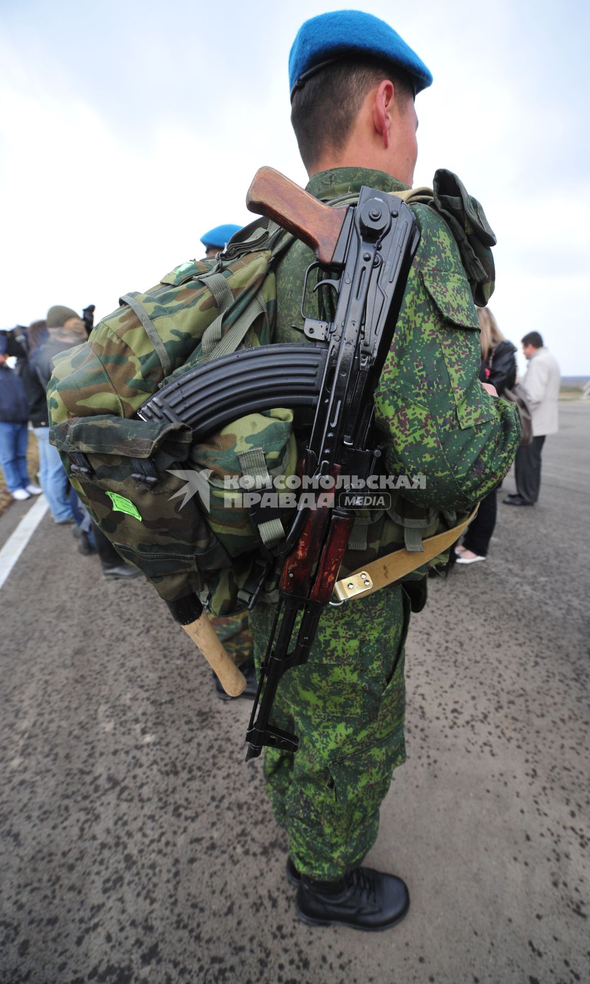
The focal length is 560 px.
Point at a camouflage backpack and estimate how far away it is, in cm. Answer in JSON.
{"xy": [163, 450], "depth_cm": 77.6}
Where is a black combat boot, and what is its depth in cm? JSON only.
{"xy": [353, 900], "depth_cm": 104.9}
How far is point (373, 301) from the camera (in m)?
0.786
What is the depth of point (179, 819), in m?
1.254
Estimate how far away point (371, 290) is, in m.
0.786
